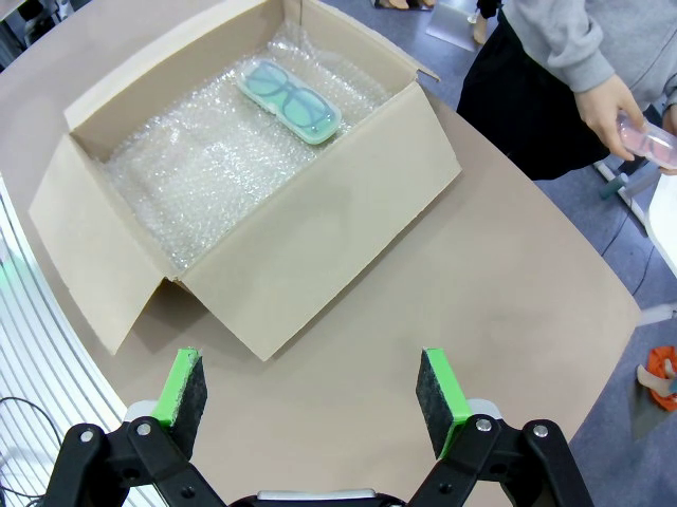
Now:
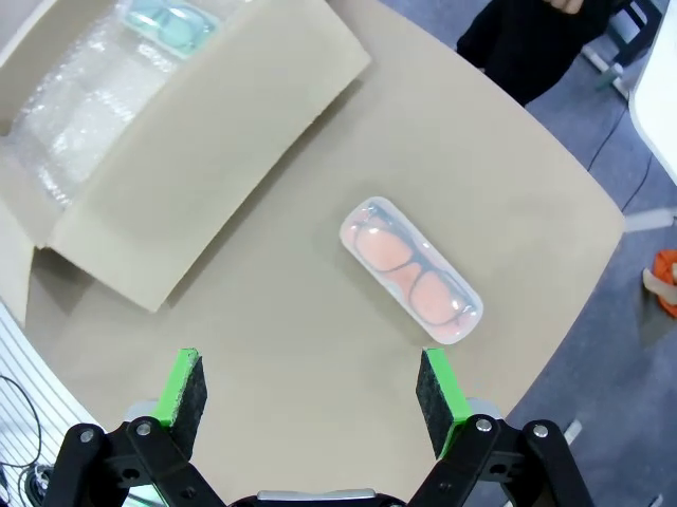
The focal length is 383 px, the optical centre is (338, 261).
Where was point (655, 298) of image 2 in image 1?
[647, 392]
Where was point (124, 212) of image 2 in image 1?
[258, 265]
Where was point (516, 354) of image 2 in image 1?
[558, 418]
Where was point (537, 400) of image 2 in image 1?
hidden
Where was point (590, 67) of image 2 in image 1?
[598, 176]
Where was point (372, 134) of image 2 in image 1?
[458, 232]
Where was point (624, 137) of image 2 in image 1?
[625, 243]
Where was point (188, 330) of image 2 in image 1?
[286, 383]
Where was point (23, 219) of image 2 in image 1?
[143, 249]
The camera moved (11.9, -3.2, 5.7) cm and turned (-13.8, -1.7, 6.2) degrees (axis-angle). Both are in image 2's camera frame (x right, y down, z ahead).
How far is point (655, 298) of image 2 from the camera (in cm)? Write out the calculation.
Same point in image 1: (647, 392)
Lens distortion: too large to triangulate
Estimated depth ≈ 129.8 cm
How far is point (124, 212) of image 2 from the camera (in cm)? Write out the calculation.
Same point in image 1: (258, 265)
Lens distortion: too large to triangulate
Estimated depth ≈ 29.8 cm
